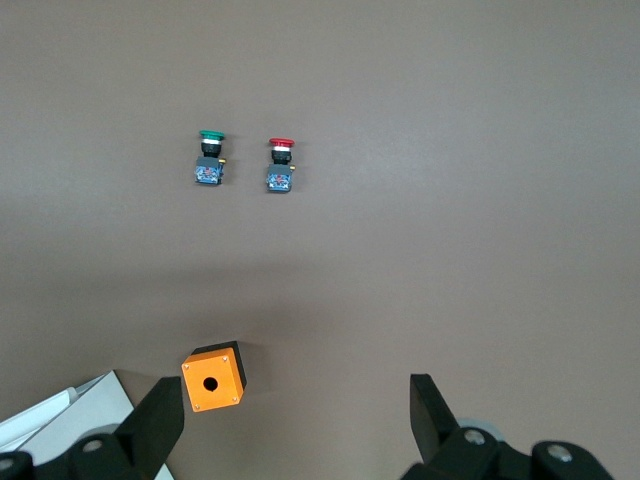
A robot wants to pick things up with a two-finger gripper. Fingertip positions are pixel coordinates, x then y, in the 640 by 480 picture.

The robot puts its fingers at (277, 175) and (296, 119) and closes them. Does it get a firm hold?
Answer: No

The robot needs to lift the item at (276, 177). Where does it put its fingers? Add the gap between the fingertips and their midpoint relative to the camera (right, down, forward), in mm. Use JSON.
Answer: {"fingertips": [[265, 163], [300, 167]], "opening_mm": 55, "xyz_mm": [-60, -117, 595]}

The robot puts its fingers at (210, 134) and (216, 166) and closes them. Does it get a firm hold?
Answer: No

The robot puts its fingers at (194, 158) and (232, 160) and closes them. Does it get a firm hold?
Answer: Yes

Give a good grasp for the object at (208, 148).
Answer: [[195, 156], [232, 161]]

